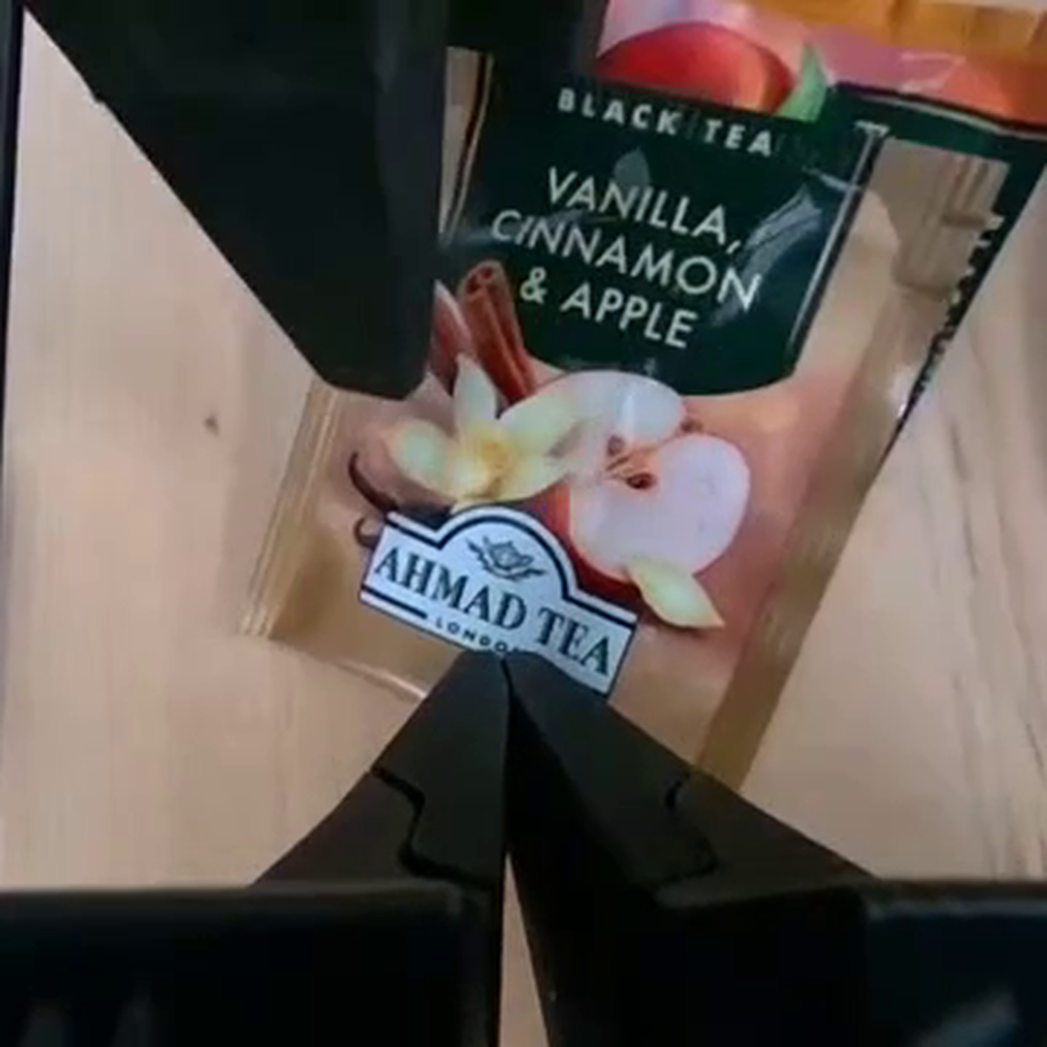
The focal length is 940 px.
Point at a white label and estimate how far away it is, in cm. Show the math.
Location: (475, 580)
Edge pixels: (378, 542), (632, 627)
Size in pixels = √((632 - 378)² + (627 - 542)²) = 268 px
Actual size ≈ 3.2 cm
Depth = focal length × actual size / size in pixels = 940 × 3.2 / 268 = 11.2 cm
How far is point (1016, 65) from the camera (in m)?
0.099
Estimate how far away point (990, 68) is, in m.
0.099
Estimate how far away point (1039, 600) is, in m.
0.092
